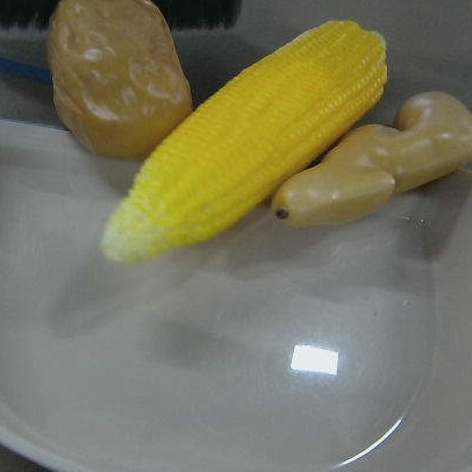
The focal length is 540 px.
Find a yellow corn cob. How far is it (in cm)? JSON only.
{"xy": [283, 112], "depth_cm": 22.0}
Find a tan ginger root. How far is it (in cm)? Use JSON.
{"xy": [378, 162], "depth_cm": 22.6}
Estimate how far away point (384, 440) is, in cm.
19.7
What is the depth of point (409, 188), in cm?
23.4
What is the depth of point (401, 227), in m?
0.25
